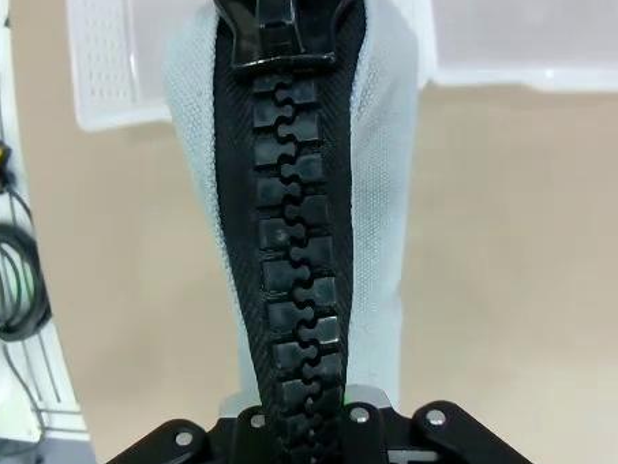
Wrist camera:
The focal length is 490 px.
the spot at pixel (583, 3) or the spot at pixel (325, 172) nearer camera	the spot at pixel (325, 172)
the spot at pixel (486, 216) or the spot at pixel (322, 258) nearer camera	the spot at pixel (322, 258)
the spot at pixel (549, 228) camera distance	36cm
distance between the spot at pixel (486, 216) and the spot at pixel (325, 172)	30cm
